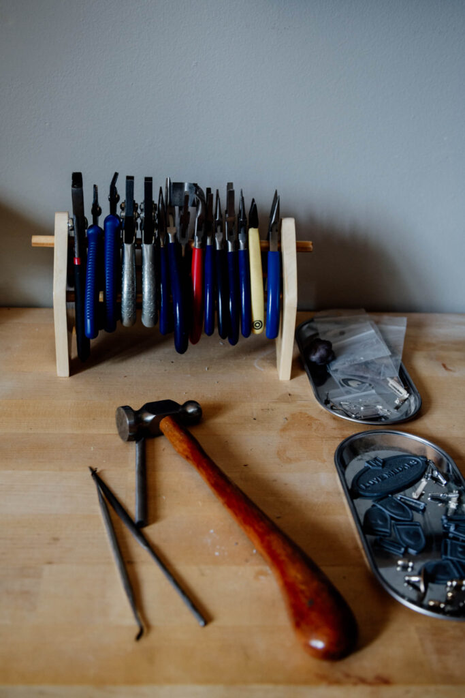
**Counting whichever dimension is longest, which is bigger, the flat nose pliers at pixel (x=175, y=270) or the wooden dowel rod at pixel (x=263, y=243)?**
The wooden dowel rod, at its longest.

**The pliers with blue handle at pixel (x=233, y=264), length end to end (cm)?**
I'd say 13.8 cm.

